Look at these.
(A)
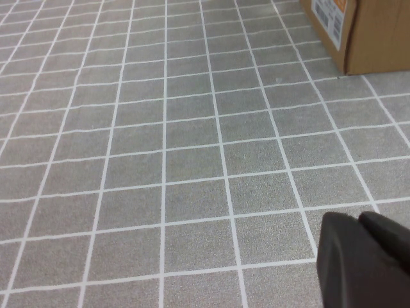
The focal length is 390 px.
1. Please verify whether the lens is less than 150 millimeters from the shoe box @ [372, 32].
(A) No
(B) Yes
(A) No
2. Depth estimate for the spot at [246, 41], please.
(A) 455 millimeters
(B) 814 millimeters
(A) 455 millimeters
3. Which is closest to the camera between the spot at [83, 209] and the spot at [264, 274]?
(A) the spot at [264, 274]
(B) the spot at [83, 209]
(A) the spot at [264, 274]
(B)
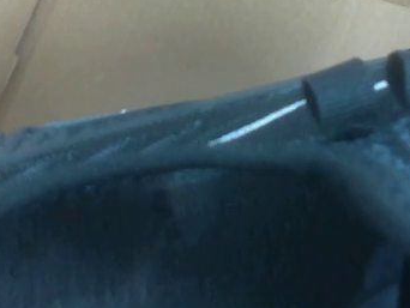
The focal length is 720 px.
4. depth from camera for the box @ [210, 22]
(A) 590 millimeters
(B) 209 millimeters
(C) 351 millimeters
(C) 351 millimeters
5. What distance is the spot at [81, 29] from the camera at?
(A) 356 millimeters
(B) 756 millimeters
(A) 356 millimeters
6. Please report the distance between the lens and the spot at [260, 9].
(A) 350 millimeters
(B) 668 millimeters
(A) 350 millimeters
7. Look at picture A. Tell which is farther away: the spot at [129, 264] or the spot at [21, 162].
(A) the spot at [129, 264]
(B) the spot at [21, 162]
(B) the spot at [21, 162]
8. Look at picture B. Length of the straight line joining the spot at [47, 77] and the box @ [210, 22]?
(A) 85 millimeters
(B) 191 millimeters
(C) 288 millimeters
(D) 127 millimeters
(A) 85 millimeters
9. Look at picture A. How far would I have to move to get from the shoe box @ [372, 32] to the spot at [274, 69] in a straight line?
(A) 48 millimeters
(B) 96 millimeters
(B) 96 millimeters
